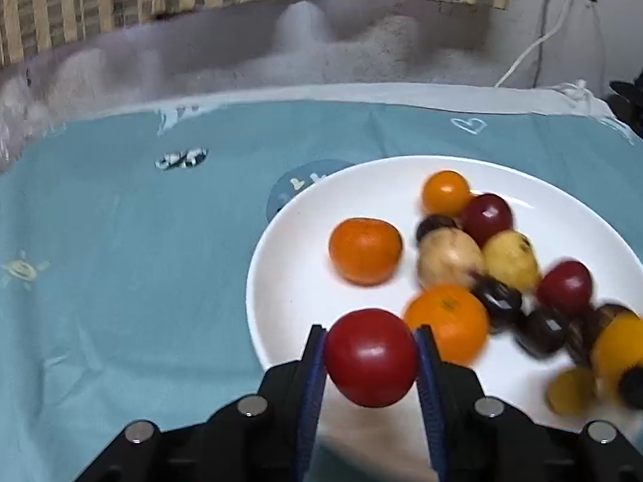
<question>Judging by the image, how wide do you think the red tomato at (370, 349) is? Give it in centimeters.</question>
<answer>About 2.7 centimeters.</answer>
